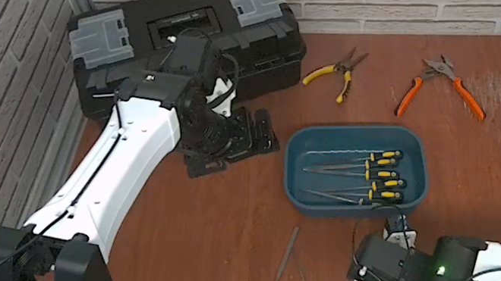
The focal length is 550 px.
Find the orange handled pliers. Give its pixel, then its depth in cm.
(433, 70), 116.3 cm
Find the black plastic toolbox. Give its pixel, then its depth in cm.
(114, 47), 96.1 cm
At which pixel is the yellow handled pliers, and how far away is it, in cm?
(347, 64), 117.3 cm
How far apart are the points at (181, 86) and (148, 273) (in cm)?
43.8
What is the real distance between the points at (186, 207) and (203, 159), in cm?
24.1
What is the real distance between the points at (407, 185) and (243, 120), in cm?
36.3
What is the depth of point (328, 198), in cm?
96.7
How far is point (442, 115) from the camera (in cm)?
110.0
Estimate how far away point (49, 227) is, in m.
0.452
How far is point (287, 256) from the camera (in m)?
0.907
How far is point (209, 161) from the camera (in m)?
0.758
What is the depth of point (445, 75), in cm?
115.4
